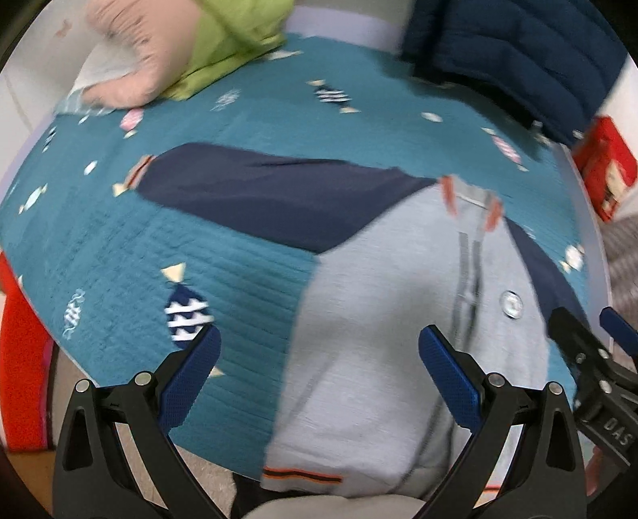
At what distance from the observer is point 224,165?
347 mm

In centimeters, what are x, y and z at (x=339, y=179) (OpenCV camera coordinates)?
(2.9, -11.8, 34.9)

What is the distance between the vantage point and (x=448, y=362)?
82mm

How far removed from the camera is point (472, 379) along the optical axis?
0.069 metres

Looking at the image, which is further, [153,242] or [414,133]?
[414,133]

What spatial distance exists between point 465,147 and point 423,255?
33.8 centimetres

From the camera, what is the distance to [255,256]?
301mm

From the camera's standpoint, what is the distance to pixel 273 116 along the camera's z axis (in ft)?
1.340

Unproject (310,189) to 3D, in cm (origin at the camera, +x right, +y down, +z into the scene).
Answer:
(-1.1, -9.9, 33.8)

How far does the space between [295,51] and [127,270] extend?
2.393ft

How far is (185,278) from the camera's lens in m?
0.279

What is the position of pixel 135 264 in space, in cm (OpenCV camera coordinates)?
(-25.8, 0.6, 27.7)

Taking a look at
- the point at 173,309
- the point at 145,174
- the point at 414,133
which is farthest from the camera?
the point at 414,133

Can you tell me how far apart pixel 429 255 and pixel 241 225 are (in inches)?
9.77

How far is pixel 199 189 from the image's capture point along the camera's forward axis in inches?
12.93

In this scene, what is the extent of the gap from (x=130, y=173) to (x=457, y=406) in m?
0.524

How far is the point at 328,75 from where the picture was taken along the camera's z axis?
1.622 feet

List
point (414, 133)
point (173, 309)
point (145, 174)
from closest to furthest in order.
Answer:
1. point (173, 309)
2. point (145, 174)
3. point (414, 133)

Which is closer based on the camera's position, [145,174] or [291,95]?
[145,174]

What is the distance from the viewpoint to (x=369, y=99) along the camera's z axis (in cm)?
46.1

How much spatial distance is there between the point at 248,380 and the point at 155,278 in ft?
0.586

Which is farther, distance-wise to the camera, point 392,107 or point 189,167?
point 392,107

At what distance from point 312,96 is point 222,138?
0.216m
